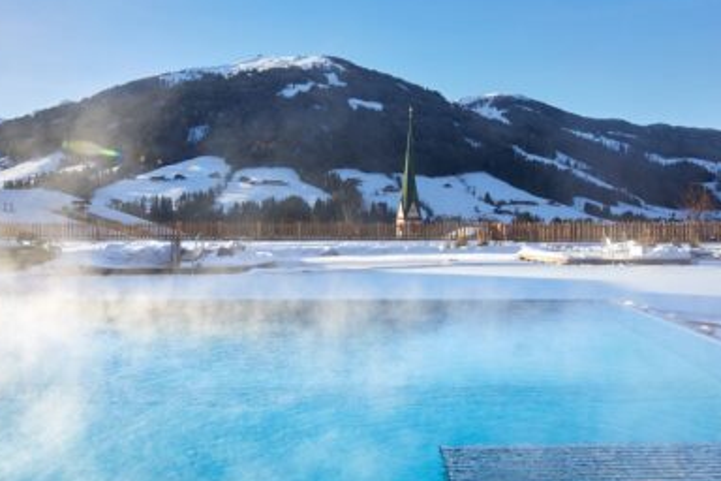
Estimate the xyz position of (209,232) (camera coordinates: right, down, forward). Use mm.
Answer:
(-5294, -294, 23154)

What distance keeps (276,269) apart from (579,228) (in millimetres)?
12656

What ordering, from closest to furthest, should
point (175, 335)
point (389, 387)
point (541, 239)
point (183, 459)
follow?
point (183, 459) < point (389, 387) < point (175, 335) < point (541, 239)

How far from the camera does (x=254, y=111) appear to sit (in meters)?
70.4

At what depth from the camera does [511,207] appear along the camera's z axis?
5929 cm

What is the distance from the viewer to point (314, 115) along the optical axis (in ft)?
231

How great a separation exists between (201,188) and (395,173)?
21.2 metres

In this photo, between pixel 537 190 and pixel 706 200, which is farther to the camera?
pixel 537 190

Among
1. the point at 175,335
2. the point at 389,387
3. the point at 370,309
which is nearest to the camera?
the point at 389,387

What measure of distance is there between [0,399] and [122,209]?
100 feet

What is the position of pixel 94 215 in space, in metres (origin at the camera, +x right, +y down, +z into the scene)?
(-10.27, -0.97, 25.05)

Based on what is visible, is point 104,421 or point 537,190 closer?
point 104,421

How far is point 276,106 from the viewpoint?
71.9m

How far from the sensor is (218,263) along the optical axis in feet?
48.2

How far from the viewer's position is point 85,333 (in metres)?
7.64

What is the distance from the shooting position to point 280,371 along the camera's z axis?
21.5 feet

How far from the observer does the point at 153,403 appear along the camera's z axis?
17.9ft

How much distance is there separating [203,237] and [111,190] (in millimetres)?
24477

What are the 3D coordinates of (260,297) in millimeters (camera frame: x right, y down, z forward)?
(-1534, 864, 10168)

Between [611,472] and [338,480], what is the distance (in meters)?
1.54

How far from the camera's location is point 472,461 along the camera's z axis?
4.12 meters

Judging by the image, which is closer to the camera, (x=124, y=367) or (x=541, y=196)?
(x=124, y=367)

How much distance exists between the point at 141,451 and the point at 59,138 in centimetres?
6571
